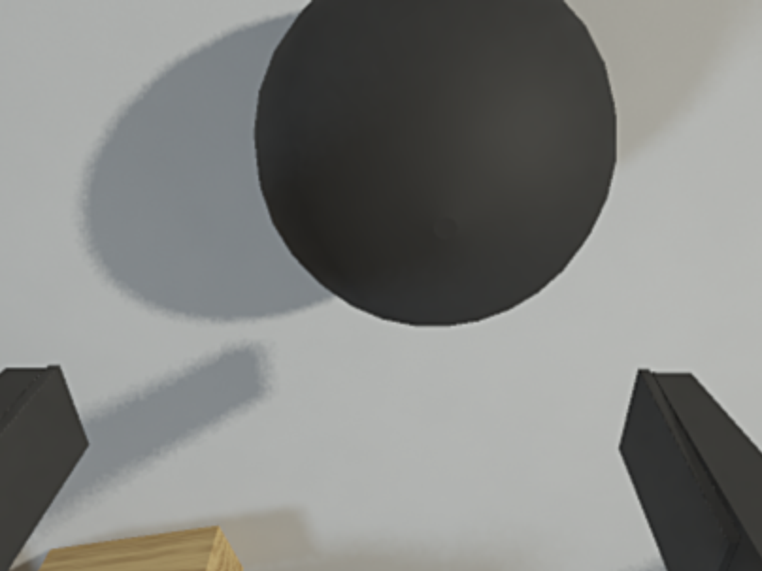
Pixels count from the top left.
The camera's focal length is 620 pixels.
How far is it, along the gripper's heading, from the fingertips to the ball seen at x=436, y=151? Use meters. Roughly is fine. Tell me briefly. 0.01m more.
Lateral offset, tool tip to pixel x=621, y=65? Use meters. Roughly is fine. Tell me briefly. Around 0.06m right.
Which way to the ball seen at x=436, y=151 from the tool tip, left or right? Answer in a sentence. Pretty sure it's right.
